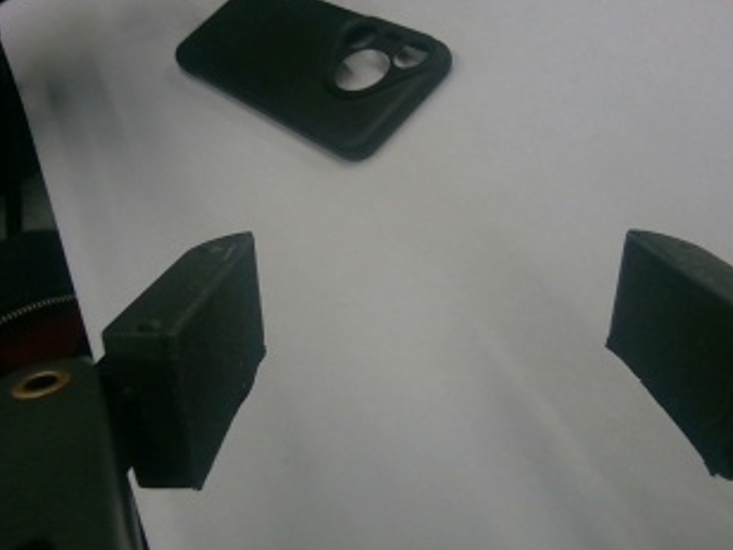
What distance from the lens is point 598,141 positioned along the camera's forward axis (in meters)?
0.208

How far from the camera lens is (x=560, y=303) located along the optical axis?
0.180 metres

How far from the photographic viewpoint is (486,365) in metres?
0.178

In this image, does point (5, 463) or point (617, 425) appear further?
point (617, 425)

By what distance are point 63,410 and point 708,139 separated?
0.733 feet

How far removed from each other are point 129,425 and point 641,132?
0.690ft

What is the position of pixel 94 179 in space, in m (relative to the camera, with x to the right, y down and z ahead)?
(-0.151, -0.053, 0.297)

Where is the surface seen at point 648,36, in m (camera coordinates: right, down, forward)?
(0.128, -0.108, 0.226)

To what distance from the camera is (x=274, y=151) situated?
0.863ft

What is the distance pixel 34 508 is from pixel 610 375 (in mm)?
158

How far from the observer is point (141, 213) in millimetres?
271

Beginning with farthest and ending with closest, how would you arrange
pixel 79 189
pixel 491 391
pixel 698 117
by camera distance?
1. pixel 79 189
2. pixel 698 117
3. pixel 491 391

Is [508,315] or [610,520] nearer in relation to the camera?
[610,520]

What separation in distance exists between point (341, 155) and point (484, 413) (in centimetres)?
13.4

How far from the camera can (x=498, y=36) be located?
0.255m

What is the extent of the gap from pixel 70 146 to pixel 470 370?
27.9cm

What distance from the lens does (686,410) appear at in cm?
8.0

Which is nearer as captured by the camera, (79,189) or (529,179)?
(529,179)

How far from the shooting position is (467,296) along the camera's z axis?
19.3 centimetres

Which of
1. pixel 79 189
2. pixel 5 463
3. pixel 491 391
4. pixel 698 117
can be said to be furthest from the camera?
pixel 79 189

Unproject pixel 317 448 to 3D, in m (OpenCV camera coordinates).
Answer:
(-0.017, 0.061, 0.184)

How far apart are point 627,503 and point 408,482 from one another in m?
0.066

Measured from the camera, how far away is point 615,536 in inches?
5.61
